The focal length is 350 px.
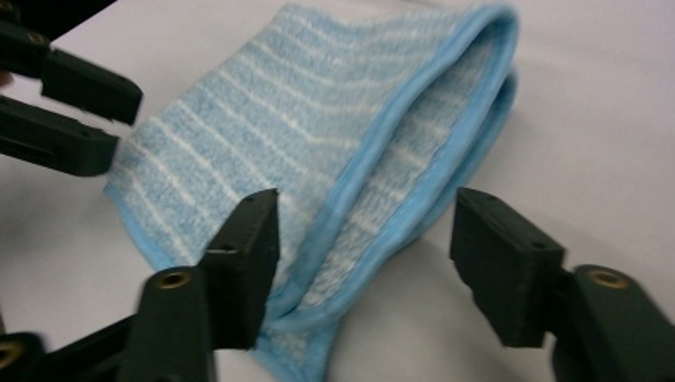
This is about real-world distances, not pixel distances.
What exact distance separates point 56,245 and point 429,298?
0.631ft

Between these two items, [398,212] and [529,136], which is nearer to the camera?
[398,212]

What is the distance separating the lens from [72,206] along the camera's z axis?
0.20m

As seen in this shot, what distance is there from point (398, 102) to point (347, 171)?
0.03m

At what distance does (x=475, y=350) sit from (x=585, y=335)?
60 millimetres

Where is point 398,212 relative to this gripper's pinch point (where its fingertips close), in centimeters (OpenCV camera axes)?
(1.1, 0.1, 0.1)

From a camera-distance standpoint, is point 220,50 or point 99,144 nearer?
point 99,144

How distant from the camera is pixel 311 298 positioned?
11.2 cm

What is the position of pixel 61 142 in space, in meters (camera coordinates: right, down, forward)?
(-0.111, -0.019, 0.138)

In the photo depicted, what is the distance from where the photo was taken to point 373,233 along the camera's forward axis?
0.374 feet

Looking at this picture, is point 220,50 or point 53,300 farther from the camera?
point 220,50

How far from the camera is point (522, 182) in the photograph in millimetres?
136

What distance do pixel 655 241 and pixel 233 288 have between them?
0.437 feet

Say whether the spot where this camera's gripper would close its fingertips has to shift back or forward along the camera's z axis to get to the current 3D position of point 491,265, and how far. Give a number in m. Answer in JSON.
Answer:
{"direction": "back", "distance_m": 0.036}

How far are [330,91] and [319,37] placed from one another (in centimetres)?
3.9

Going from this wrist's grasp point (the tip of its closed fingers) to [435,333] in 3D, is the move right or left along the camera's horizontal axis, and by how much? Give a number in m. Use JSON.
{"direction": "right", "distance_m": 0.024}

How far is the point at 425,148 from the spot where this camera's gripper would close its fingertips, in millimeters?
31

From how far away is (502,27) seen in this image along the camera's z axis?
125mm

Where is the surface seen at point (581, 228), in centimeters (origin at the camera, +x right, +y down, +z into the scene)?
(8.6, 1.3, 12.1)

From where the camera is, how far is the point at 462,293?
4.70 inches

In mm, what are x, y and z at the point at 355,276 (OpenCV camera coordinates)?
(6, 25, 102)

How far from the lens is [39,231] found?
19.3 centimetres

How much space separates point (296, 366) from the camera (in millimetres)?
115

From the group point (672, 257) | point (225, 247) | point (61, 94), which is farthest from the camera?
point (61, 94)

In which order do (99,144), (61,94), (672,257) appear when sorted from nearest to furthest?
(672,257)
(99,144)
(61,94)

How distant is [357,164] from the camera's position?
11.0cm

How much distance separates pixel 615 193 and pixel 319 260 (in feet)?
0.36
